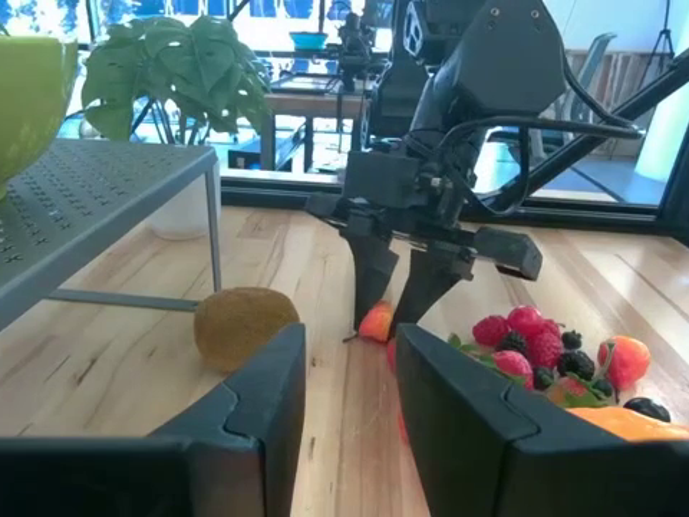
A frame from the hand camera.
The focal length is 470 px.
Operator: The spot at <617, 269> and the spot at <188, 58>: which of them is farther from the lens?
A: the spot at <188, 58>
B: the spot at <617, 269>
Robot: B
Operator: Let me know the depth of the spot at <178, 257>.
A: 0.472 m
B: 0.217 m
C: 0.696 m
D: 0.320 m
Robot: A
Operator: The spot at <493, 260> is how far from the camera?
A: 0.298 m
B: 0.572 m
Robot: A
Operator: Measure the straight-line distance from the spot at <402, 359> to the spot at <617, 269>.
A: 0.274 m
B: 0.493 m
Robot: B
